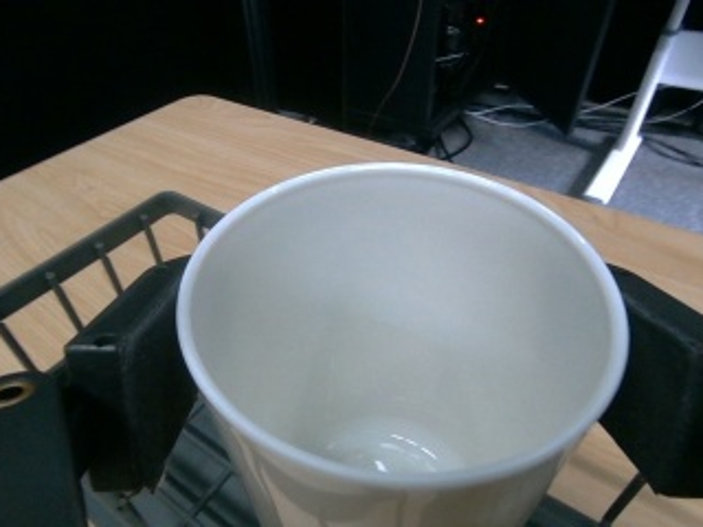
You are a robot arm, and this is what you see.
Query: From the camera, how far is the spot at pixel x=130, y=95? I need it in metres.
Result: about 1.114 metres
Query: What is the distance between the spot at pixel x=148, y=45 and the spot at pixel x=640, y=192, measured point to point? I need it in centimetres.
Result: about 142.6 centimetres
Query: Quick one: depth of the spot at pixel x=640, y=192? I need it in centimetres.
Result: about 145.9 centimetres
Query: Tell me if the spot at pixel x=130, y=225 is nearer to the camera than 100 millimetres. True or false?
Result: false
